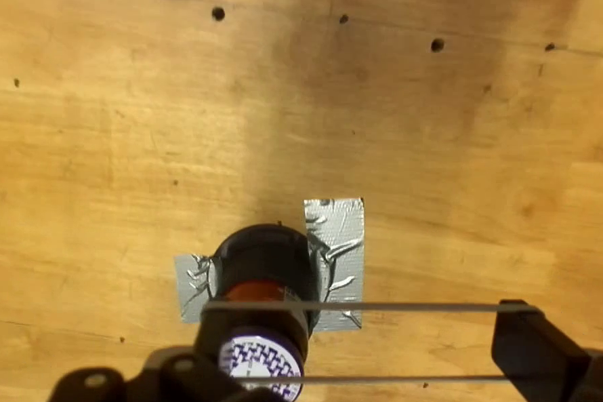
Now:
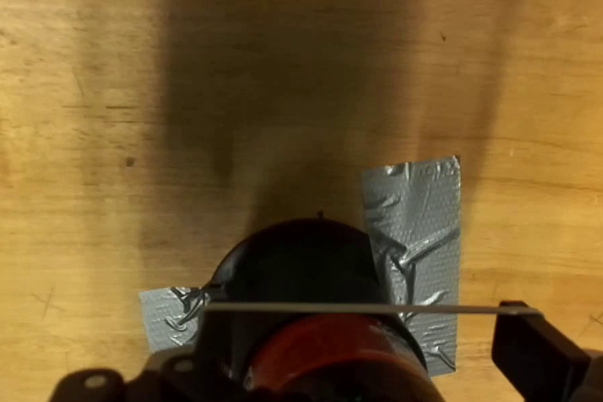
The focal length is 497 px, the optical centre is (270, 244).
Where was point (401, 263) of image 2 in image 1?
[326, 257]
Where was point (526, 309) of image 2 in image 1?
on the gripper
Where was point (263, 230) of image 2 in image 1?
[246, 227]
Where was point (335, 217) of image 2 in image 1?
[288, 225]
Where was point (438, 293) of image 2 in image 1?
[349, 278]
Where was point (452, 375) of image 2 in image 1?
[359, 331]
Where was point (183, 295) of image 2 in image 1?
[198, 259]
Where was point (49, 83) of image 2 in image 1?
[137, 138]
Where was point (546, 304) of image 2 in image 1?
[421, 294]
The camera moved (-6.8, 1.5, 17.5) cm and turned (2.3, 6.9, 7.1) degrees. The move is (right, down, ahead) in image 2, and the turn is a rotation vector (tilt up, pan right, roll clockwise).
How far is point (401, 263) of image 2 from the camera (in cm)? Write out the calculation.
Same point in image 1: (326, 257)
Lens distortion: small
With the camera's turn undone = (326, 257) rotated by (-2.3, -6.9, -7.1) degrees = (269, 274)
Parallax in x = 269 - 401 = -132 px
Pixels from centre = 269 - 270 = -1 px
Depth = (focal length * move right - pixels from centre * move ahead) / parallax = (497 * (-6.8) - (-1) * 17.5) / (-132) = (-3379.6 - (-17.5)) / (-132) = -3362.1 / (-132) = 25.5 cm
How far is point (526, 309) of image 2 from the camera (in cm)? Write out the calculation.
Same point in image 1: it moves with the camera, so can't triangulate
Depth: about 14.7 cm
